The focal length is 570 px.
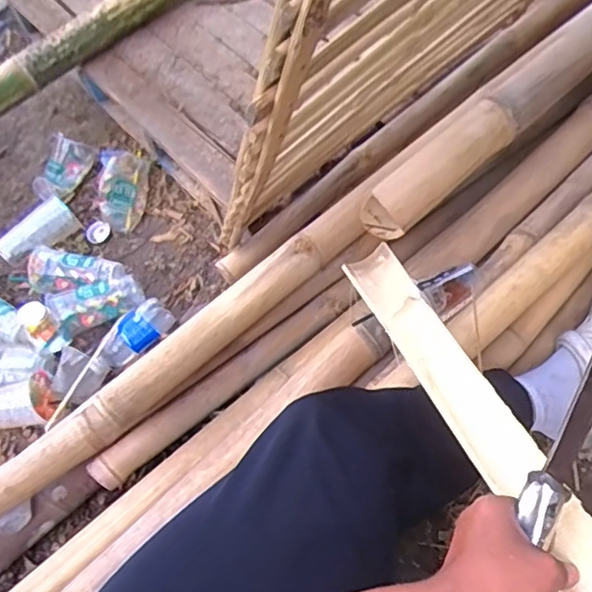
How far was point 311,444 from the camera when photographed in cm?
52.9

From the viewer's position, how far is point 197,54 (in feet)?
4.296

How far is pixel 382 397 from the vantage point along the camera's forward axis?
25.61 inches

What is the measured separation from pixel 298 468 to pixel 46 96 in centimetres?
115.9

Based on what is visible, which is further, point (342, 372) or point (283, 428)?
point (342, 372)

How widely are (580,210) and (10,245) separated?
0.988 metres

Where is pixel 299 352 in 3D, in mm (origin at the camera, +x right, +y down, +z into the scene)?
(8, 90, 886)

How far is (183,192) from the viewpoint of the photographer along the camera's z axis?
4.100 feet

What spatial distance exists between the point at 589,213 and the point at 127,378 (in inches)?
27.29

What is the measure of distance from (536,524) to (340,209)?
1.863 feet

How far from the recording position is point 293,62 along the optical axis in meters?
0.445

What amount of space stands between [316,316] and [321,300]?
2.7 cm

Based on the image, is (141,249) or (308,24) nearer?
(308,24)

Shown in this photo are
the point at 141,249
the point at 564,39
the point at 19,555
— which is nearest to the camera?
the point at 19,555

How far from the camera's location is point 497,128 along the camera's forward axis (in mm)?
854

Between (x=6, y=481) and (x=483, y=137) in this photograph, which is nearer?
(x=6, y=481)

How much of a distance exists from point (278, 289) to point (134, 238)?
466mm

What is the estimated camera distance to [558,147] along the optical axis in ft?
3.097

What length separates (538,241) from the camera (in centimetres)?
86.6

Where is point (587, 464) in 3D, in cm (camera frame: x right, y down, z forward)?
(44.6, 25.8, 81.9)

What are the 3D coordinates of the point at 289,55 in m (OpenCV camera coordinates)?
(-0.003, -0.173, 0.439)

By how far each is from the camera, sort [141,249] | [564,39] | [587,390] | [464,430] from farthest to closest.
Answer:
[141,249], [564,39], [464,430], [587,390]

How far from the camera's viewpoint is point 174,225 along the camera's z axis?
3.909ft
